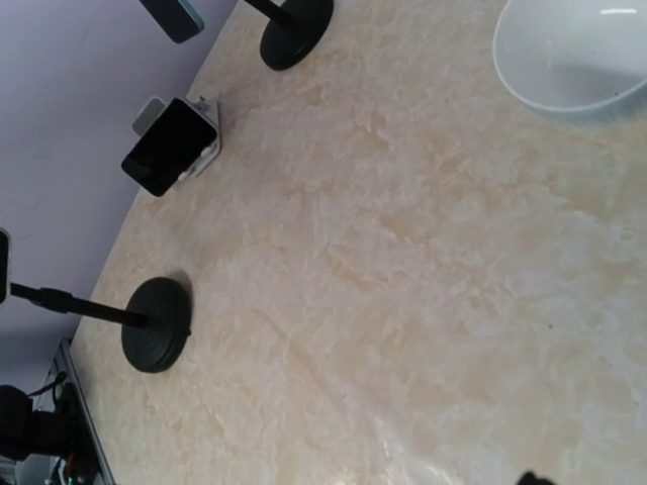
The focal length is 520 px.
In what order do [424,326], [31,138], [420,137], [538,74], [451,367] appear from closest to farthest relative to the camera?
[538,74]
[451,367]
[424,326]
[420,137]
[31,138]

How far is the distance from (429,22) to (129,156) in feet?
1.322

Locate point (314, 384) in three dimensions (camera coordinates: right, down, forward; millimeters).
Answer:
(-3, 110, 395)

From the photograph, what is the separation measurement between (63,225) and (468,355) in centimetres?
70.6

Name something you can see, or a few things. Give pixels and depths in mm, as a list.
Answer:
- white bowl (571,50): 297 mm

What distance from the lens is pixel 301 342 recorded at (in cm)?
42.1

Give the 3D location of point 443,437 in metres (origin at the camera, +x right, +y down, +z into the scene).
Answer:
(0.077, 0.121, 0.304)

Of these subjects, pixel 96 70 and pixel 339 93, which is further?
pixel 96 70

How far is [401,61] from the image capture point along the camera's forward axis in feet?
1.454

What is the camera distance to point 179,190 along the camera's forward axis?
2.244 feet

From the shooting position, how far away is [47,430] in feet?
2.088

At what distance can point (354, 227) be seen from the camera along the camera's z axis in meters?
0.420

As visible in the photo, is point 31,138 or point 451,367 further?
point 31,138

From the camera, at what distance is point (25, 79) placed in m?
0.678

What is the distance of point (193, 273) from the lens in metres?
0.584

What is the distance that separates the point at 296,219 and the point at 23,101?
1.652 ft

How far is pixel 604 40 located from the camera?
28.3cm

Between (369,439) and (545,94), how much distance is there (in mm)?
250
